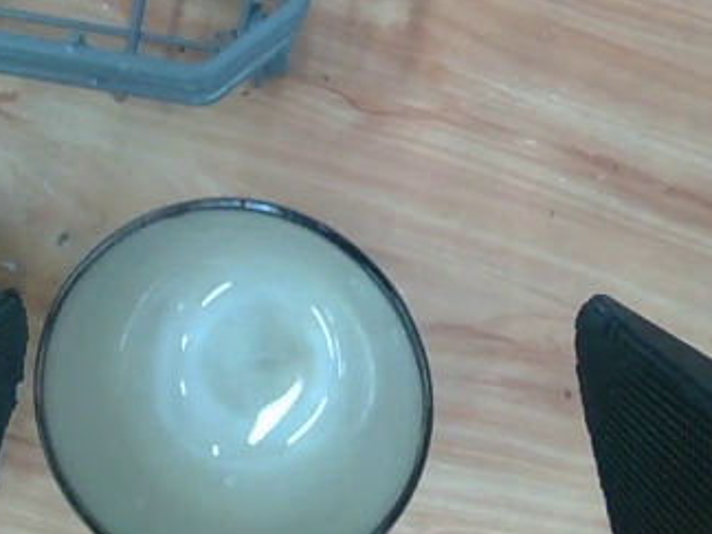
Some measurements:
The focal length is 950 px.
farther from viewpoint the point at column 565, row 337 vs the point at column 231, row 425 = point at column 565, row 337
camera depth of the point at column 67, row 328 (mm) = 313
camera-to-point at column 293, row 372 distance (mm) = 360
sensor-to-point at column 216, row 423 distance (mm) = 362
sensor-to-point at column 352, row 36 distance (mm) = 421
